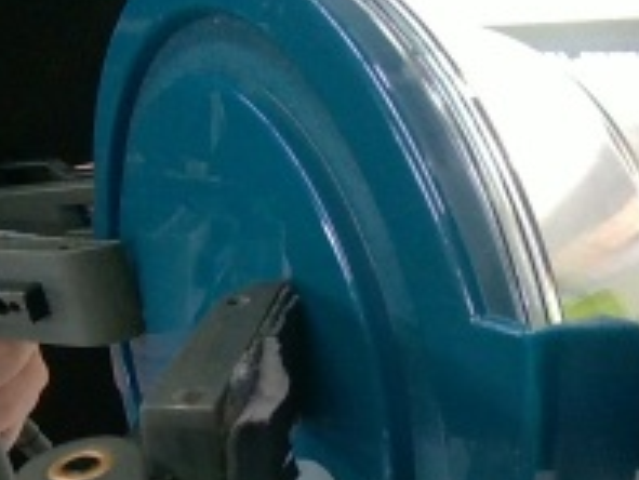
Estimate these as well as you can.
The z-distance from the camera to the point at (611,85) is 436 mm.
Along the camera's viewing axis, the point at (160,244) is 160 mm out.
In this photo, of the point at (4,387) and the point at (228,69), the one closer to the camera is the point at (228,69).
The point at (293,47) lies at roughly 90 mm from the camera.
